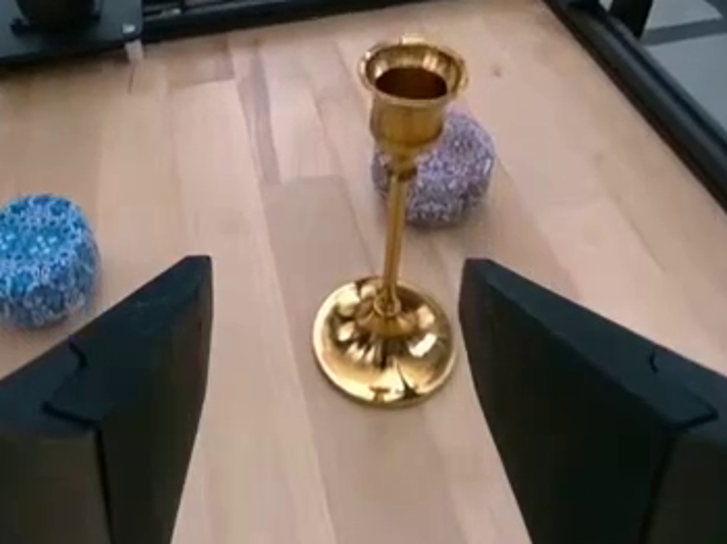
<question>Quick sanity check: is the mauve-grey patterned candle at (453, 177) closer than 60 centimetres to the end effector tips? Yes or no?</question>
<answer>Yes</answer>
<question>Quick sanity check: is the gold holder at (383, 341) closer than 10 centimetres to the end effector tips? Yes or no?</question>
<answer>No</answer>
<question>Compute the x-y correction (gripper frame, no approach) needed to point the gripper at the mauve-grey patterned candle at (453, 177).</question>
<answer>Right 7.4 centimetres, down 6.5 centimetres</answer>
